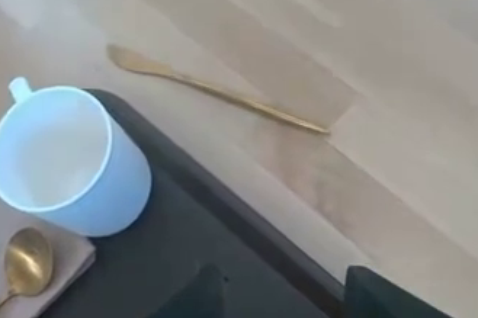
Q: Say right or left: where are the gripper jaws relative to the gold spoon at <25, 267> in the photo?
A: right
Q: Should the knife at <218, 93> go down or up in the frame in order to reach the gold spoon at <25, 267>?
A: down
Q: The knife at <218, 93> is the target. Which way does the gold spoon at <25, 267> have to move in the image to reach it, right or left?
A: right
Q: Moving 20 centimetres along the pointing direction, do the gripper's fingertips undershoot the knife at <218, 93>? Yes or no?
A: yes
